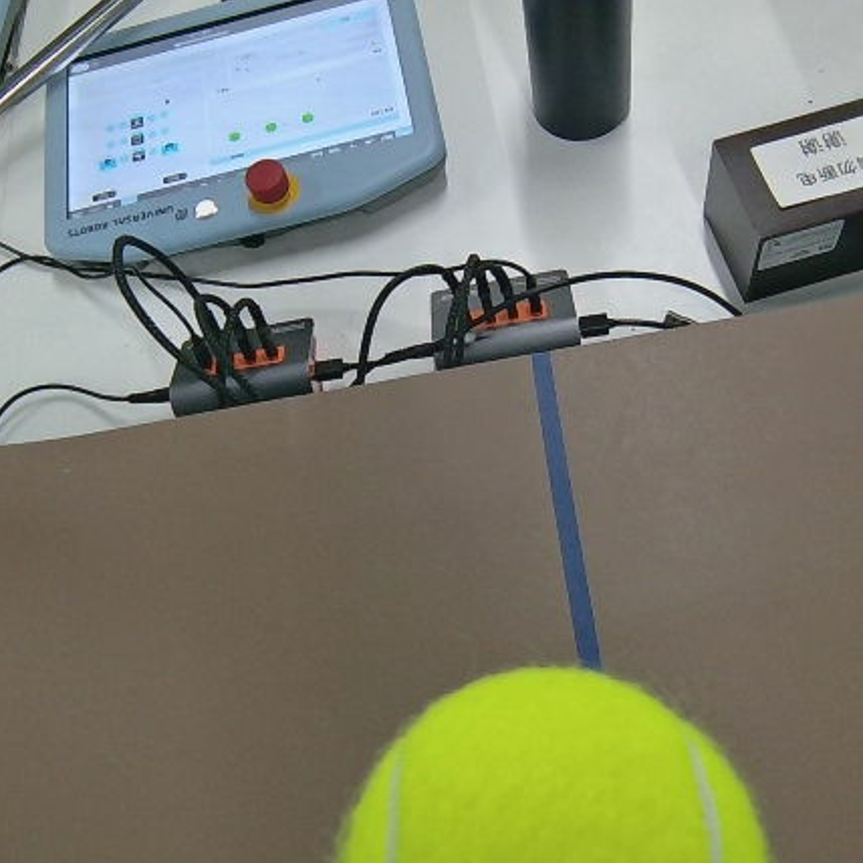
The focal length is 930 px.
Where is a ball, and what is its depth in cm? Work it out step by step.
Position in the image: (549, 817)
Endpoints: (349, 813), (755, 813)
Span in the image = 755 - 349 = 406 px
Actual span ≈ 6.5 cm
Depth = focal length * actual span / span in the image = 930 * 6.5 / 406 = 14.9 cm
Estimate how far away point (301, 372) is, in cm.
61.1
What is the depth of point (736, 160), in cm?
57.3
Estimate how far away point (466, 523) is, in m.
0.466
